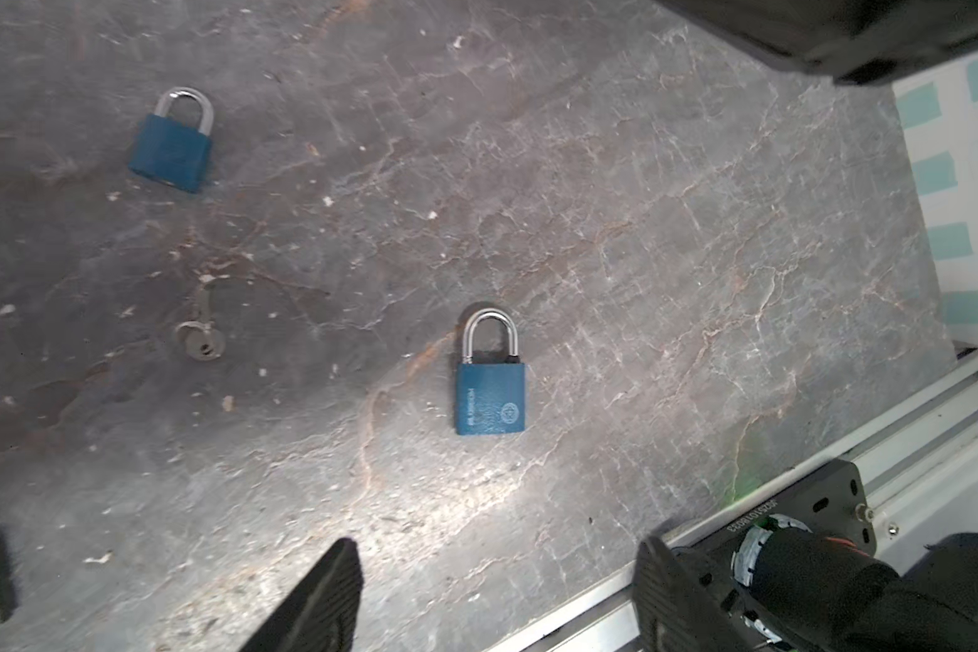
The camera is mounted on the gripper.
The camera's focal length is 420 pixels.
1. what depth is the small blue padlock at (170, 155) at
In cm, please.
about 18.4 cm
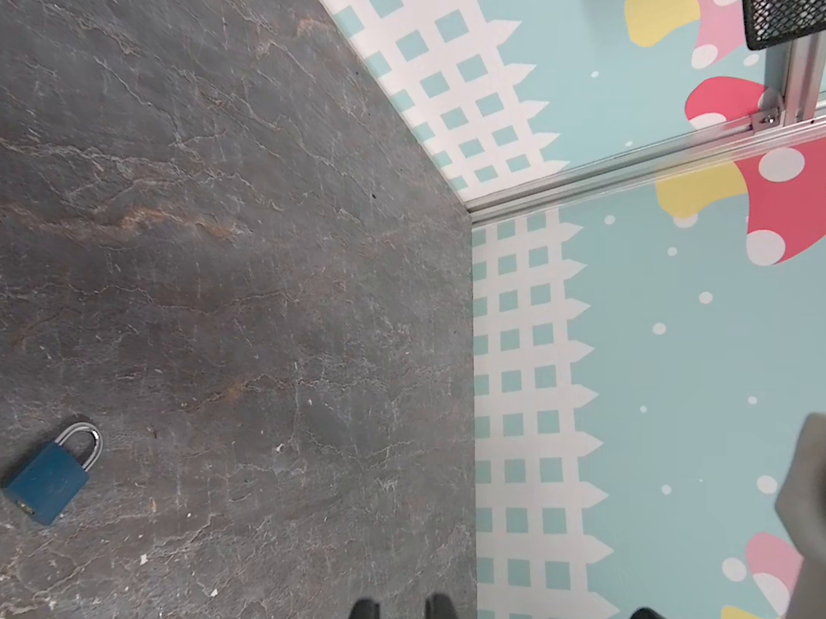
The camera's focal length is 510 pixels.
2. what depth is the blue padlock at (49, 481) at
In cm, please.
about 22.0 cm
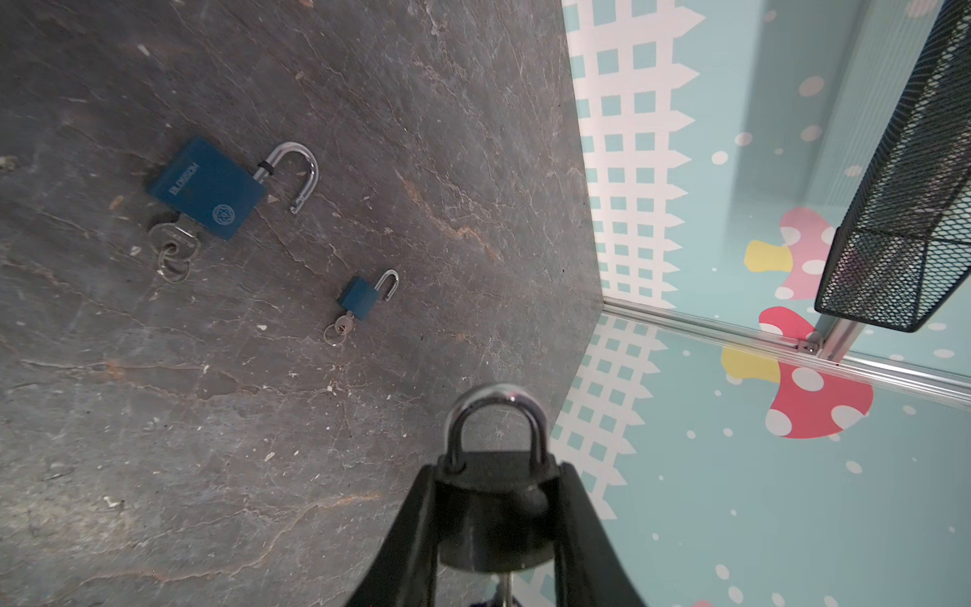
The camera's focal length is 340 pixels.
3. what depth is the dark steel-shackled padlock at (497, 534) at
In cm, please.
about 8.1 cm
